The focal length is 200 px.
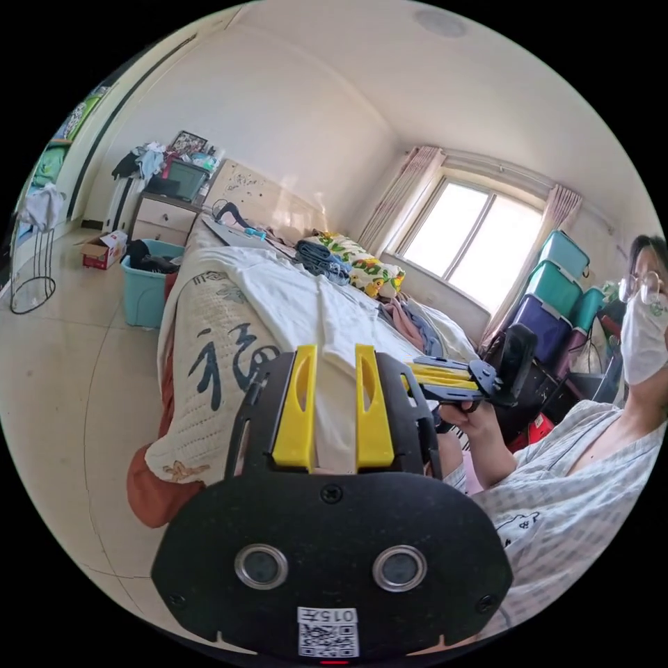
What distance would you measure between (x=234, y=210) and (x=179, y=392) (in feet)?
5.305

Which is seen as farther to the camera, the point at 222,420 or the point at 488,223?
the point at 488,223

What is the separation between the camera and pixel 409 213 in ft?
6.541

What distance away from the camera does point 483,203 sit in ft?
5.233

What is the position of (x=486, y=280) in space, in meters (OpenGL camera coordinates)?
(1.537, 0.612, -1.600)

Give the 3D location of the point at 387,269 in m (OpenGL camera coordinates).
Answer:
(0.434, 0.602, -1.565)

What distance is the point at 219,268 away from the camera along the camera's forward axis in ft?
1.046

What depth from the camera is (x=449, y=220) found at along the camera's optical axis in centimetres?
188.8

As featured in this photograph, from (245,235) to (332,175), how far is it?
174.9cm

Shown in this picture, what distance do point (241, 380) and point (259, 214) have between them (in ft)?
7.194

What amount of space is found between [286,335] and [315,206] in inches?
99.65

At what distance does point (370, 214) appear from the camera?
2.225 m

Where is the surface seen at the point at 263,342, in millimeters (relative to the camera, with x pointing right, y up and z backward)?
(-75, -2, -192)

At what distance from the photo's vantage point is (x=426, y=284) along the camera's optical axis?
1877 millimetres

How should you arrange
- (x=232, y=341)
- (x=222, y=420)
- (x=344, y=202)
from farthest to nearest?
1. (x=344, y=202)
2. (x=232, y=341)
3. (x=222, y=420)

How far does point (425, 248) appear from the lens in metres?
2.074

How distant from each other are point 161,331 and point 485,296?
2.310 metres

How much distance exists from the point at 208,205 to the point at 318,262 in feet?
4.900

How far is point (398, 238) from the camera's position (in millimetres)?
2157

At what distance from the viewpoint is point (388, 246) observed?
215.8 cm

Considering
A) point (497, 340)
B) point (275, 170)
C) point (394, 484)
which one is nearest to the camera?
point (394, 484)

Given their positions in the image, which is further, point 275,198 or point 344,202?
point 344,202

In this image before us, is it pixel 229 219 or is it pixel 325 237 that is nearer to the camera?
pixel 229 219
